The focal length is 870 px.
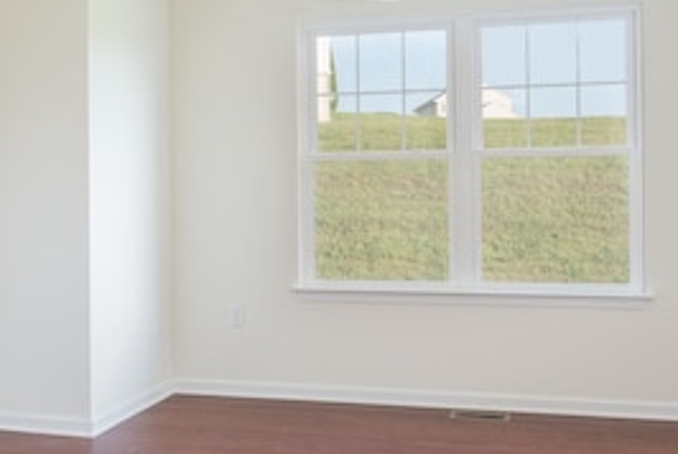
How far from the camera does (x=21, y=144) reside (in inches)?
175

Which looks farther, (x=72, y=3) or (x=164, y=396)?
(x=164, y=396)

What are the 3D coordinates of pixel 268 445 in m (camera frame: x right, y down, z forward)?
(-0.34, 1.05, 4.24)

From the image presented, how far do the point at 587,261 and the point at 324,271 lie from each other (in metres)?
1.49

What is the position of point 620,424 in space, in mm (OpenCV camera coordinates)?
(1448, 1013, 4508)

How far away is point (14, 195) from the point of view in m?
4.48

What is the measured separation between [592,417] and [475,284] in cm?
93

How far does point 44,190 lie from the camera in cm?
443

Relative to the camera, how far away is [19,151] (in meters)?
4.46

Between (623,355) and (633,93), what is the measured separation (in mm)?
1395

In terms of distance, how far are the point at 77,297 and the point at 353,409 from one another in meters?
1.62

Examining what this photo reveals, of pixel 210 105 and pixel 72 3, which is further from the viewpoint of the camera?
pixel 210 105

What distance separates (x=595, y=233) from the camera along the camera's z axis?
4725mm

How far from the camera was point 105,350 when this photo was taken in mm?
4538

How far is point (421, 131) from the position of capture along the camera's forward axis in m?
4.97

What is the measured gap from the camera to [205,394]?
5.22 m

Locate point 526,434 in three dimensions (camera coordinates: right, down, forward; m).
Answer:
(0.93, 1.03, 4.36)

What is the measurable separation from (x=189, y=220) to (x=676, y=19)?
2.94 meters

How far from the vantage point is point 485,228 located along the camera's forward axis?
4872 millimetres

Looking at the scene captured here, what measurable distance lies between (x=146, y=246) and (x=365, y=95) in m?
1.52
